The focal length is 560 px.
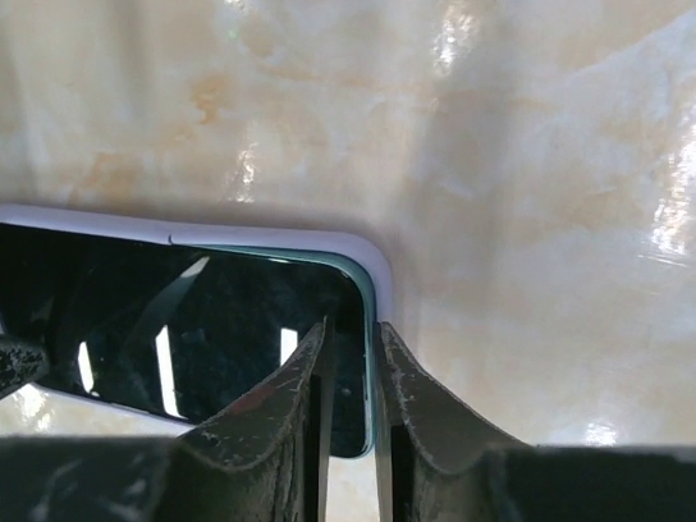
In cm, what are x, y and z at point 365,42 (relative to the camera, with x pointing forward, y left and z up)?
(13.6, -0.4, 5.4)

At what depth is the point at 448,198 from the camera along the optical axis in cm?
14.6

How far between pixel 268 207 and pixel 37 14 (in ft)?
0.286

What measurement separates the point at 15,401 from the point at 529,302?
0.224 meters

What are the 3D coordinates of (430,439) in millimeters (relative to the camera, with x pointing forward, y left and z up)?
(74, -11, -24)

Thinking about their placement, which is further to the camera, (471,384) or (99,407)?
(99,407)

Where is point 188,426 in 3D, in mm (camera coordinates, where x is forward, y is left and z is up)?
(201, 57, -59)

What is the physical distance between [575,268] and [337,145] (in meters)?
0.071

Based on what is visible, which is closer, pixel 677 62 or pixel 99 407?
pixel 677 62

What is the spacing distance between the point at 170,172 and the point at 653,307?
14.2cm

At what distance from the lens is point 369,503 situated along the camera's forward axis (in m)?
0.205

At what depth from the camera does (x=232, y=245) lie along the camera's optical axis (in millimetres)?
159

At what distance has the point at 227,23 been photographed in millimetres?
145

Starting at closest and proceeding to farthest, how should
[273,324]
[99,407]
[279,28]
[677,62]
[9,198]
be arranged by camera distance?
1. [677,62]
2. [279,28]
3. [273,324]
4. [9,198]
5. [99,407]

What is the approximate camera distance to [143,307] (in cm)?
18.1

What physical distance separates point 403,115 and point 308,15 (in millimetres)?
34

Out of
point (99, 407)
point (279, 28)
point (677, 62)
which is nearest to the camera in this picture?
point (677, 62)

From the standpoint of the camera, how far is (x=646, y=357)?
147 millimetres

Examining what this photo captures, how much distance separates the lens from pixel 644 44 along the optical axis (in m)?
0.117

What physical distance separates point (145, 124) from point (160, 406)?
0.098 metres

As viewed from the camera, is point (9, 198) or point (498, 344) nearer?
point (498, 344)

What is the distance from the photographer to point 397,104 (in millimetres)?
140

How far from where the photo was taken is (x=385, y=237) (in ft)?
0.514
